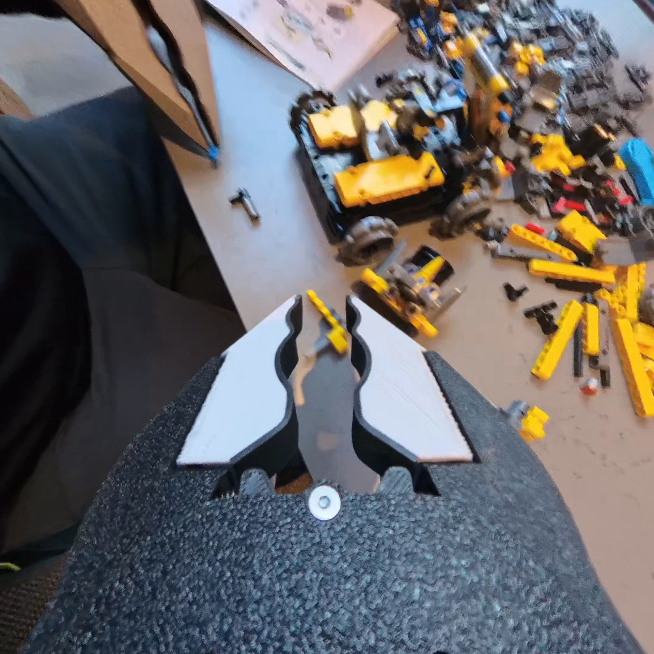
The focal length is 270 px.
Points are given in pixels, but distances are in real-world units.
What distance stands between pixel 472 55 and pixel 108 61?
1.53 m

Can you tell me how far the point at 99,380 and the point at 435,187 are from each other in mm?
326

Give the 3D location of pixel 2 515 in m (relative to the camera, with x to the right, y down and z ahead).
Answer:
(-0.245, 0.142, 0.207)

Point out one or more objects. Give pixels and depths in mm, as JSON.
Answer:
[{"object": "yellow toy vehicle", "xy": [382, 180], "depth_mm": 180}]

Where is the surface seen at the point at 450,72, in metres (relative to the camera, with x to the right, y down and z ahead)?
(0.120, -0.249, 0.268)

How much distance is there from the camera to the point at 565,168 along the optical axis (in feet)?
0.81

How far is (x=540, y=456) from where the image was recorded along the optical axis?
18.6 cm

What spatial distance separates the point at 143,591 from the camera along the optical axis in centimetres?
4.1

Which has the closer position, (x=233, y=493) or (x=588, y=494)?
(x=233, y=493)

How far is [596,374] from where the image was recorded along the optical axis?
206 millimetres

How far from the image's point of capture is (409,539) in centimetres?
4.7

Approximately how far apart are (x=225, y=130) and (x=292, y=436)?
25.2 centimetres

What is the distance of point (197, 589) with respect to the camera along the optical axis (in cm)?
4.1

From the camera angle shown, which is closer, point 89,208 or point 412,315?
point 412,315

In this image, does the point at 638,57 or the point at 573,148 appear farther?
the point at 638,57

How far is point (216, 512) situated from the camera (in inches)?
1.97

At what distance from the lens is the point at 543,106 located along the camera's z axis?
9.87 inches

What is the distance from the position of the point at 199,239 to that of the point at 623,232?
0.49 metres
